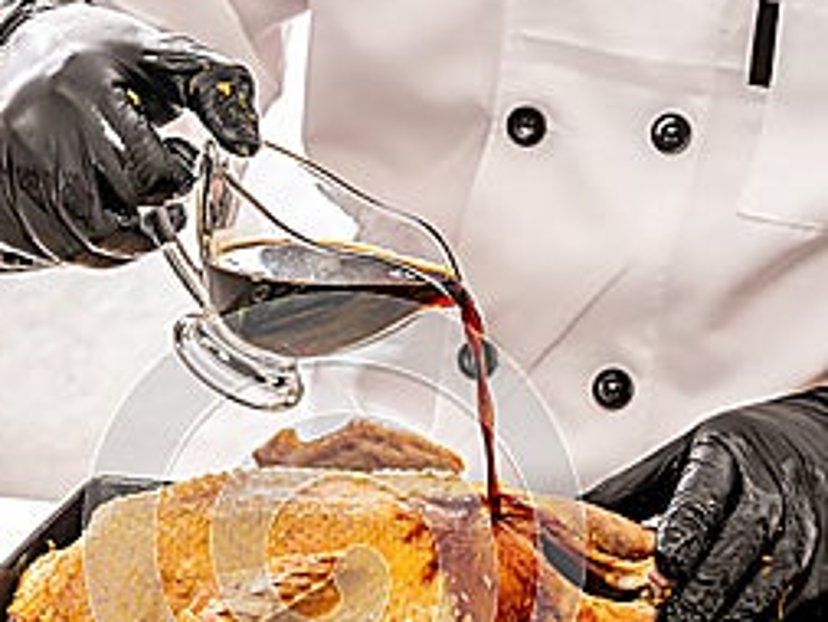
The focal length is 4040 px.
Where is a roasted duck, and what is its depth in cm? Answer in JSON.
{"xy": [371, 603], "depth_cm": 169.2}
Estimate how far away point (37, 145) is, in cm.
167.4
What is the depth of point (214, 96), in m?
1.636
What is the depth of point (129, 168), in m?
1.649
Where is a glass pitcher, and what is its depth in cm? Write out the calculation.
Location: (292, 273)
Endpoints: (188, 286), (450, 250)
Apparent span = sqrt((450 - 188)^2 + (286 - 250)^2) = 264 px
Physical span: about 10.7 cm
Distance = focal length * physical span / apparent span = 4040 * 10.7 / 264 = 163.7 cm
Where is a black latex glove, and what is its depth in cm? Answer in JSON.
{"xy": [90, 132], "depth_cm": 165.4}
